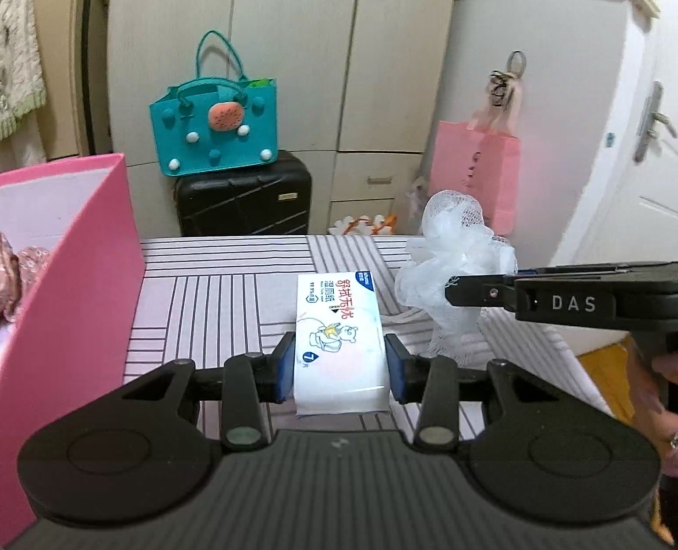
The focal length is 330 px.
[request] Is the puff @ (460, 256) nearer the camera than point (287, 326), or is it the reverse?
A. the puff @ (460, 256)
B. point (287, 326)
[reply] A
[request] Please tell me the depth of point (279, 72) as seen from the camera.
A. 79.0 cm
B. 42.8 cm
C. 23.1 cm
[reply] A
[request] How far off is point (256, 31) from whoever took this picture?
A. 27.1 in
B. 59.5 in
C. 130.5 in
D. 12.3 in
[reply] A
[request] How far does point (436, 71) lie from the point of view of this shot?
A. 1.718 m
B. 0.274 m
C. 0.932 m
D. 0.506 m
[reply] C
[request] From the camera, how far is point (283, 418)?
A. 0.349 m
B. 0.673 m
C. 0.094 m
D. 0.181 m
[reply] D
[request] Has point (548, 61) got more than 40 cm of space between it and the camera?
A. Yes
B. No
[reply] A
